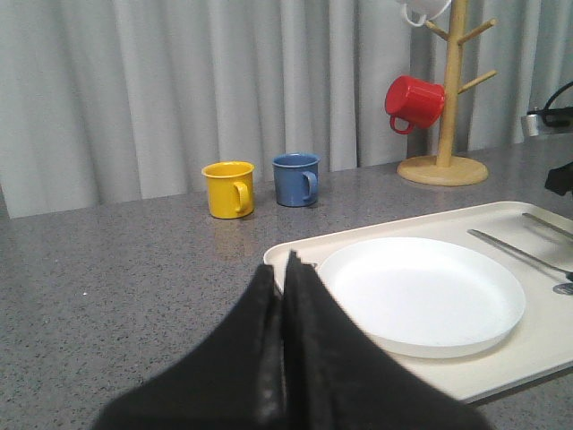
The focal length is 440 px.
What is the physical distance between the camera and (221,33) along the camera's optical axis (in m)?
0.707

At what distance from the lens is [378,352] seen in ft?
0.244

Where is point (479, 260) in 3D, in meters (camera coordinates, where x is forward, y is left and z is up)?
(0.456, -0.198, -0.067)

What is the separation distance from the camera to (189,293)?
459 mm

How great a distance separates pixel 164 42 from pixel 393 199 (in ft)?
1.425

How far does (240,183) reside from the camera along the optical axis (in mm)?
625

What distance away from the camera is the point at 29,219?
0.688m

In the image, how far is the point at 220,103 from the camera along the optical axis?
0.748 meters

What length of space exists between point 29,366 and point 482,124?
2.916 feet

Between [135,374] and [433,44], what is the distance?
77.1cm

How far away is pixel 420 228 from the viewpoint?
0.578 m

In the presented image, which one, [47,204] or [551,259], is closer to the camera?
[551,259]

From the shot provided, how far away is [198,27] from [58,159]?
0.302 metres

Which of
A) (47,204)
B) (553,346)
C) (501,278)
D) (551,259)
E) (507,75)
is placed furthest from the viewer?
(507,75)

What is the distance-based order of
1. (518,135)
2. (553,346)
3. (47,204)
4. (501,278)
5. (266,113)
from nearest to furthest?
(553,346), (501,278), (47,204), (266,113), (518,135)

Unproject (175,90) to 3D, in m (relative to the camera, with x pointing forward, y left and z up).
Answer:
(0.718, 0.183, 0.169)

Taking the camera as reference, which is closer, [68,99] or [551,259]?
[551,259]

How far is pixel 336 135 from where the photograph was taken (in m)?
0.836

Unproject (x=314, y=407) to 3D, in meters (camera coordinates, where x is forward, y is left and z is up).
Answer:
(0.066, -0.004, -0.032)

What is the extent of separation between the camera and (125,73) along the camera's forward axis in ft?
2.216

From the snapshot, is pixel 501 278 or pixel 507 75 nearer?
pixel 501 278

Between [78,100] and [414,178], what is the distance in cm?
56.4

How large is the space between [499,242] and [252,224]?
32.0 cm
